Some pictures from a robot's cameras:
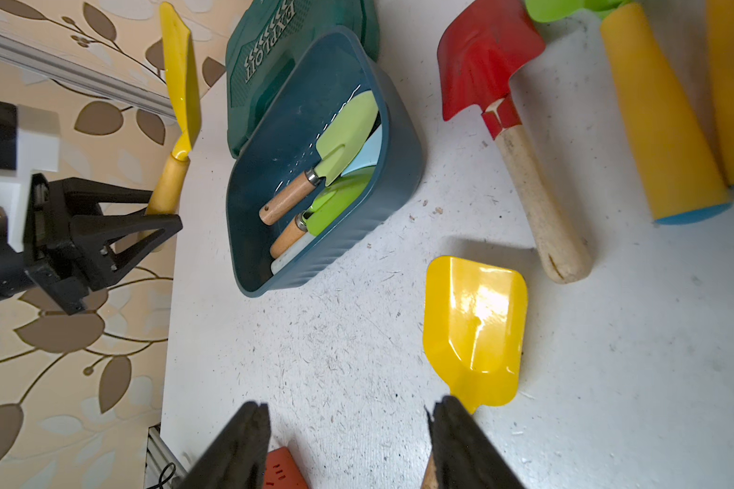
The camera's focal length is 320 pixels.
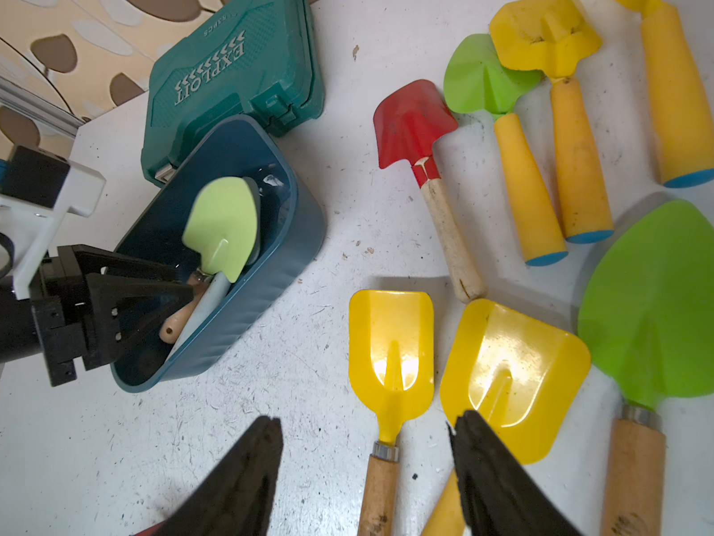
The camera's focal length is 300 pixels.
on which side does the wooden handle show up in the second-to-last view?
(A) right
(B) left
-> A
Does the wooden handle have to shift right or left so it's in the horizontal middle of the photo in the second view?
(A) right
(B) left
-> B
